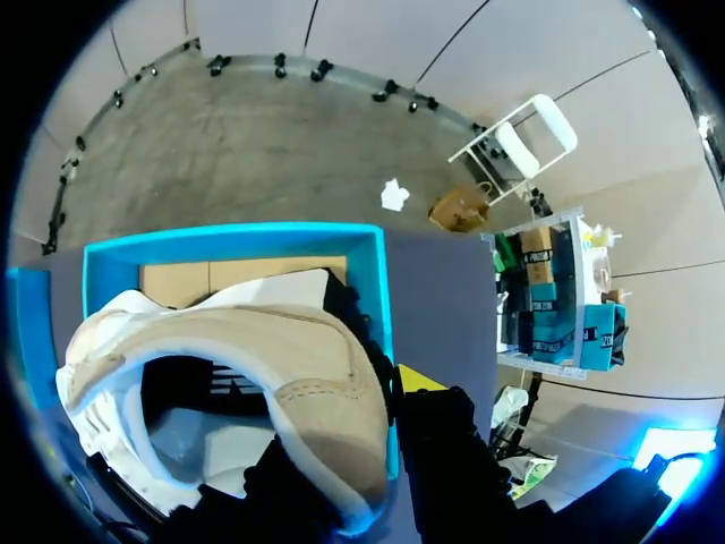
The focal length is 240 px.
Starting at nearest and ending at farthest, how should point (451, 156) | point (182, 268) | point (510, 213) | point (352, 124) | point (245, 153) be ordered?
point (182, 268), point (245, 153), point (352, 124), point (451, 156), point (510, 213)

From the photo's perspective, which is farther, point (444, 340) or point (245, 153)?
point (245, 153)

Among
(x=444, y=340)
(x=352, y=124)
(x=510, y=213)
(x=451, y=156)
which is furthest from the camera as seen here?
(x=510, y=213)

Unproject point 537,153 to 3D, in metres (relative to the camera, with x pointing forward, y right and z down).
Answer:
(1.456, 1.314, -1.037)

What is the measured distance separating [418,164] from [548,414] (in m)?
2.079

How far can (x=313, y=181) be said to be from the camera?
3.688 ft

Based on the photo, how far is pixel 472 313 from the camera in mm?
448

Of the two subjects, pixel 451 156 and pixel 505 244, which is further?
pixel 451 156

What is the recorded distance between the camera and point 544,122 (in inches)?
45.61

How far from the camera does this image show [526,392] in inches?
56.12

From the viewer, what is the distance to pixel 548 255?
3.213ft

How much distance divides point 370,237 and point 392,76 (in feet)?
5.560

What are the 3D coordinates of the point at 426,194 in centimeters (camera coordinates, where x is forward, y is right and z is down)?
(136.9, 28.8, -51.1)

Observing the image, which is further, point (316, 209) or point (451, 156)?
point (451, 156)

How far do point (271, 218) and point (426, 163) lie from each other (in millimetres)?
1006

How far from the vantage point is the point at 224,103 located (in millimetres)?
948

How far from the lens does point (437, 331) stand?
1.363 feet

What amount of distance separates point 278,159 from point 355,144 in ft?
1.482

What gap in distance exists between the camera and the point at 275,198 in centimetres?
104.7

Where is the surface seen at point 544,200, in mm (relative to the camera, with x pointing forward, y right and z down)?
(1773, 1561, -743)

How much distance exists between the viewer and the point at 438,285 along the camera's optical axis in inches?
16.70

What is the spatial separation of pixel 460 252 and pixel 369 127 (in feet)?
4.055

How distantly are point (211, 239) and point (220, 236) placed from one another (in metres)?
0.016
